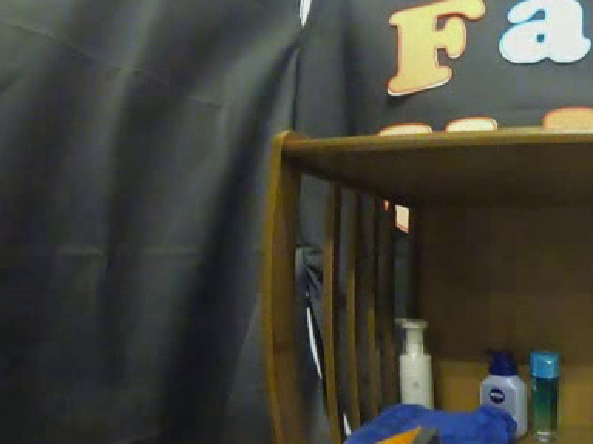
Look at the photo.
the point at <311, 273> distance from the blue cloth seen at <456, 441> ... 32.1in
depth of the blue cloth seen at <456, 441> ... 18.7in
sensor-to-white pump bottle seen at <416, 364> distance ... 25.4in
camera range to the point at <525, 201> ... 24.1in
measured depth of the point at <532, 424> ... 23.4in
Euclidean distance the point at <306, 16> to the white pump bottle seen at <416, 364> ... 50.2in
